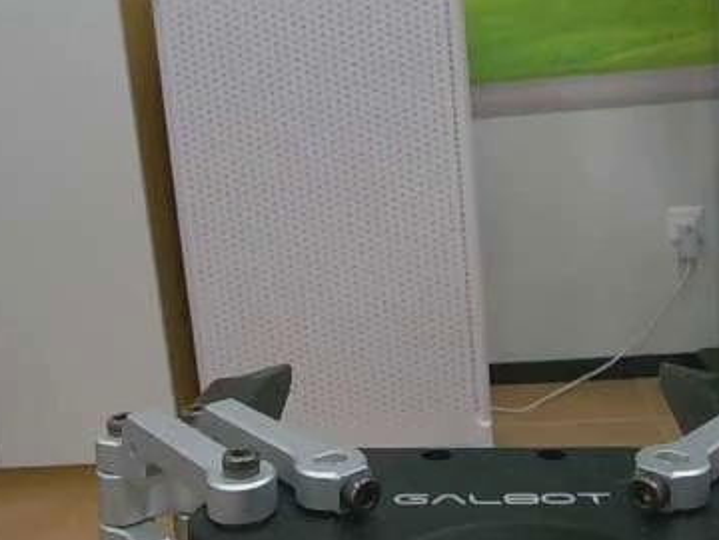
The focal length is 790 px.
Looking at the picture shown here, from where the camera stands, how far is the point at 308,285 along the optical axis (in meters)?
1.488

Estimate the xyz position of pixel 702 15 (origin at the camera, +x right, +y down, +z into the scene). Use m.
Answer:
(0.804, -0.597, 1.740)

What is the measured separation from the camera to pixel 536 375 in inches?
79.44

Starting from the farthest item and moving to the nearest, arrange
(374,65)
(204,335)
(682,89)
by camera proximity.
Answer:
(682,89) → (204,335) → (374,65)

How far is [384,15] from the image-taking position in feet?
4.425

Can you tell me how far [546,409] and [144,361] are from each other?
918mm

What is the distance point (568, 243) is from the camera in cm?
192.9

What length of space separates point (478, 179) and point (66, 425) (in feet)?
3.457

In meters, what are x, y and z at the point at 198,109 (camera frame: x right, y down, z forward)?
(-0.289, -0.291, 1.437)

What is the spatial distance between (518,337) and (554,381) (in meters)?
0.145

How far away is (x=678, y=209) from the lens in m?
1.862

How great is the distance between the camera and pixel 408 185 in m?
1.417

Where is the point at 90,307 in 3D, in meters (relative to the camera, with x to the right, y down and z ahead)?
(-0.521, 0.069, 1.605)

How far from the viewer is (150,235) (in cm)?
155.3

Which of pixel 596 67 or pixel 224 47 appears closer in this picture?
pixel 224 47

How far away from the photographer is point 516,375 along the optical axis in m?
2.028

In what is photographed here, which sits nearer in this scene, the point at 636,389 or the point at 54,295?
the point at 54,295

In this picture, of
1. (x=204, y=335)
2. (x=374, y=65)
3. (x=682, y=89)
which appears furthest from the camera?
(x=682, y=89)

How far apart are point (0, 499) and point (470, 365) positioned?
101.5 cm

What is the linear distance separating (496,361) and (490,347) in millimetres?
39

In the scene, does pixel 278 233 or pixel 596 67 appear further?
pixel 596 67

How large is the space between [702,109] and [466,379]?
90.3cm

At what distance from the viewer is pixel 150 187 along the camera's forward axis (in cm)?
154.7
